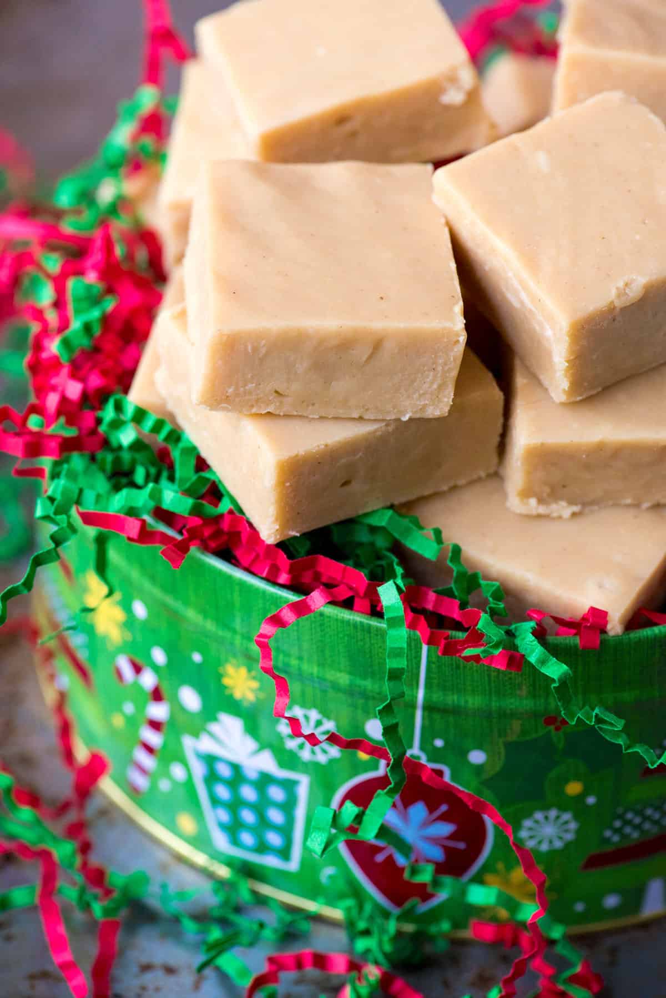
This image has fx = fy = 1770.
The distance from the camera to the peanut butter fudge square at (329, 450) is 26.0 cm.
